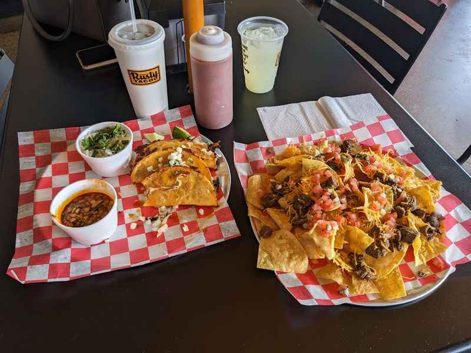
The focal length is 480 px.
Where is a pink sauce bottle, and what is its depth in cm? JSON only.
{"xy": [212, 76], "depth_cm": 74.6}
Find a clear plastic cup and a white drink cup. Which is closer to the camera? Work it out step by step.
Clear plastic cup: pixel (261, 50), depth ~ 82.7 cm
White drink cup: pixel (142, 64), depth ~ 74.8 cm
Comparison: 74.8 < 82.7
Closer to the camera: white drink cup
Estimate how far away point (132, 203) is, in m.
0.71
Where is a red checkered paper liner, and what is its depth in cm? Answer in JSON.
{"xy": [125, 243], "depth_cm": 66.1}
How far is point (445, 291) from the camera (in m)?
0.63
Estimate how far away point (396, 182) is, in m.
0.70
